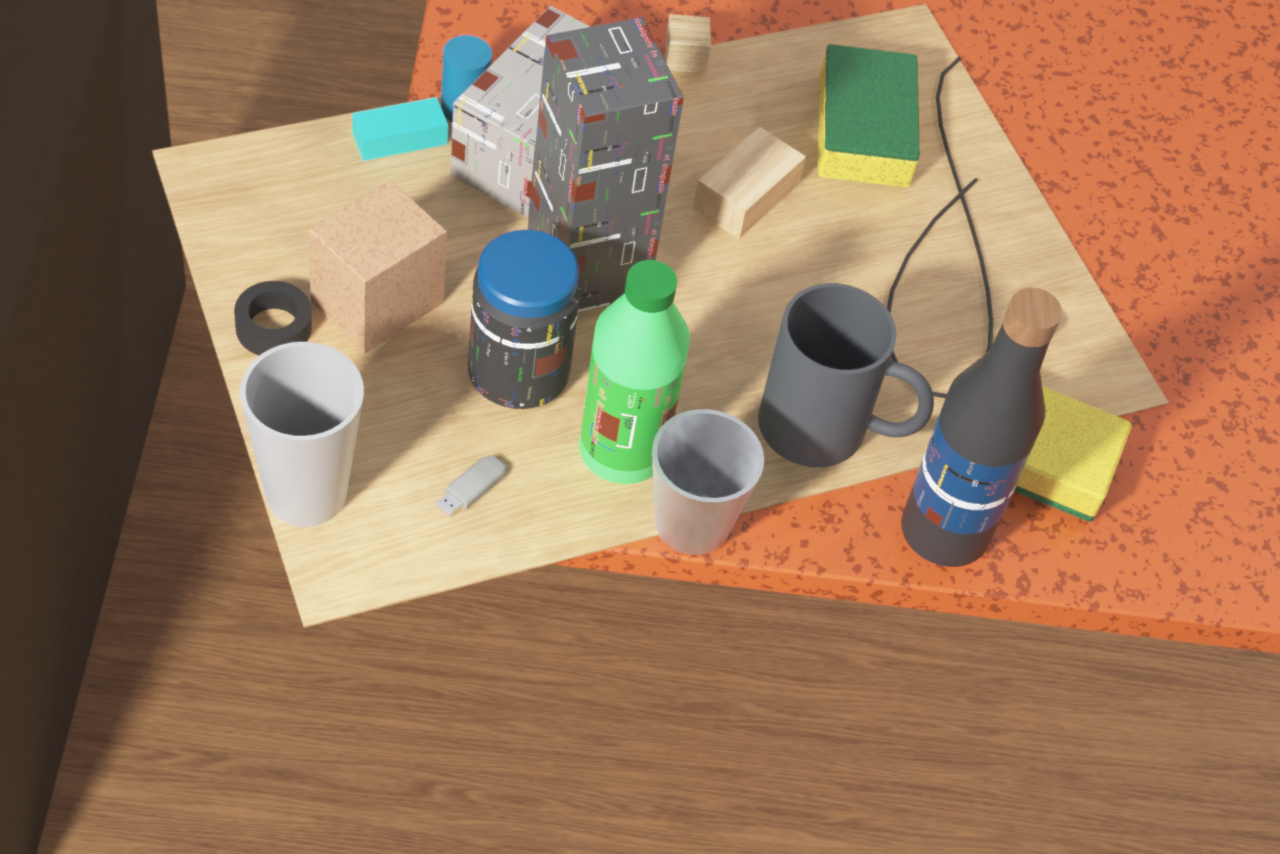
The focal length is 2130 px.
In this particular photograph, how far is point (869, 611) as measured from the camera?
7.244ft

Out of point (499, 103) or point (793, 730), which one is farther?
point (793, 730)

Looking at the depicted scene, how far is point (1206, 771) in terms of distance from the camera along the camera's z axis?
2140 mm

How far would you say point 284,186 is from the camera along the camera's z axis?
1.504 metres

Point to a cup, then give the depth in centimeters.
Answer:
[706,470], 136.9 centimeters

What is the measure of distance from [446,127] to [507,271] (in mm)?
232

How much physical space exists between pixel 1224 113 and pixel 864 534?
0.510m

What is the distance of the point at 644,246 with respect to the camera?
4.699 ft

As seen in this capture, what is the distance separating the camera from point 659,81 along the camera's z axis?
4.353ft

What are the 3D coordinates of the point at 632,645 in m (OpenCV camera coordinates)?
(-0.008, 0.221, 2.155)

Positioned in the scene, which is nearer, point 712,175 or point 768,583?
point 768,583

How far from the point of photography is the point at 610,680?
212.9 cm

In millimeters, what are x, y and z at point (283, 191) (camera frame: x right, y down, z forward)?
(-251, -166, 1501)

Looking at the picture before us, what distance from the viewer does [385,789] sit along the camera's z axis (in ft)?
6.676

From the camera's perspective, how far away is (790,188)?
1546mm

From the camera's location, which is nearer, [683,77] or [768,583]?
[768,583]

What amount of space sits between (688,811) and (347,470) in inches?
33.35

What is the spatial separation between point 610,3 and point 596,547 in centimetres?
49.8
